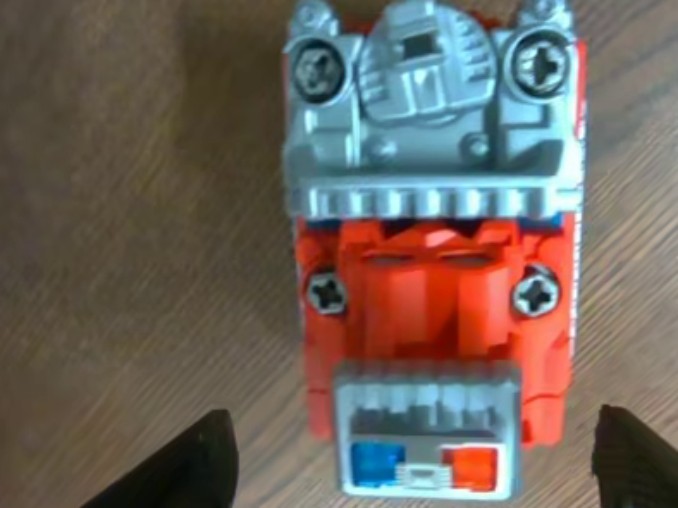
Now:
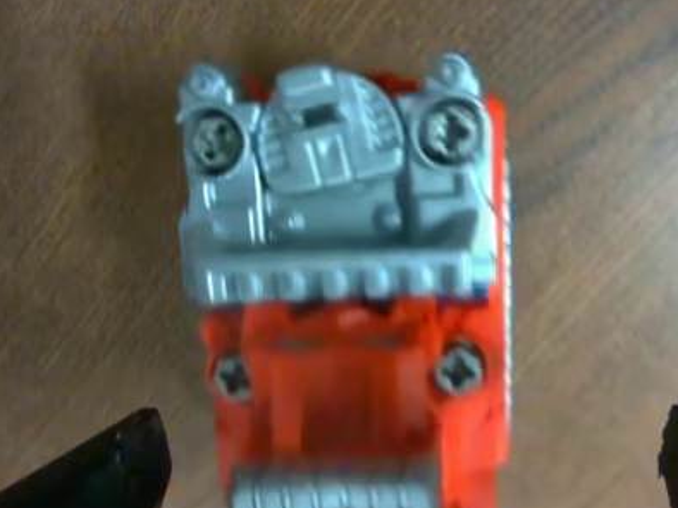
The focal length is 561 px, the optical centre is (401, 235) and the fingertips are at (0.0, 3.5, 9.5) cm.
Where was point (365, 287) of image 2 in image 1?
[455, 209]
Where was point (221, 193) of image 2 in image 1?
[321, 120]
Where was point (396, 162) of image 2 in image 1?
[487, 93]
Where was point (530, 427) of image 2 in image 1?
[587, 368]
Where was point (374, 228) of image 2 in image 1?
[461, 155]
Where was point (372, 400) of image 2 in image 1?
[458, 314]
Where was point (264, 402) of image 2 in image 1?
[358, 311]
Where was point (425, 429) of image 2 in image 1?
[506, 344]
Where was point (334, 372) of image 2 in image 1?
[423, 287]
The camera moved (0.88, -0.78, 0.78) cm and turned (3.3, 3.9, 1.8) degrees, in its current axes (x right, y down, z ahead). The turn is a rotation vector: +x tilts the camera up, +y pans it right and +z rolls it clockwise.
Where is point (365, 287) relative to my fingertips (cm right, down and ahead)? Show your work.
Same point in image 1: (455, 209)
Lens distortion: small
Corrected for the turn = (455, 209) rotated by (-3.3, -3.9, -1.8) degrees = (416, 240)
Parallax in x = 416 − 365 = 51 px
Pixels from centre = 416 − 401 = 15 px
Depth = (focal length × move right − pixels from centre × move ahead) / parallax = (561 × 0.88 − 15 × 0.78) / 51 = (493.68 − 11.7) / 51 = 481.98 / 51 = 9.5 cm
Right of the camera = (x − centre x) × depth / focal length = (365 − 401) × 9.5 / 561 = -0.6 cm
Down from the camera = (y − centre y) × depth / focal length = (287 − 235) × 9.5 / 561 = 0.9 cm
Offset = (right, down, depth) − fingertips = (-0.6, 0.9, 9.5) − (0.0, 3.5, 9.5) = (-0.6, -2.6, 0.0) cm
Between the fingers? no
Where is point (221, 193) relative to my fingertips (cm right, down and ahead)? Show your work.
Same point in image 1: (321, 120)
Lens distortion: small
Corrected for the turn = (321, 120) rotated by (-3.3, -3.9, -1.8) degrees = (279, 155)
Parallax in x = 279 − 221 = 58 px
Pixels from centre = 279 − 401 = -122 px
Depth = (focal length × move right − pixels from centre × move ahead) / parallax = (561 × 0.88 − (-122) × 0.78) / 58 = (493.68 − (-95.16)) / 58 = 588.84 / 58 = 10.2 cm
Right of the camera = (x − centre x) × depth / focal length = (221 − 401) × 10.2 / 561 = -3.3 cm
Down from the camera = (y − centre y) × depth / focal length = (193 − 235) × 10.2 / 561 = -0.8 cm
Offset = (right, down, depth) − fingertips = (-3.3, -0.8, 10.2) − (0.0, 3.5, 9.5) = (-3.3, -4.3, 0.7) cm
Between the fingers? no
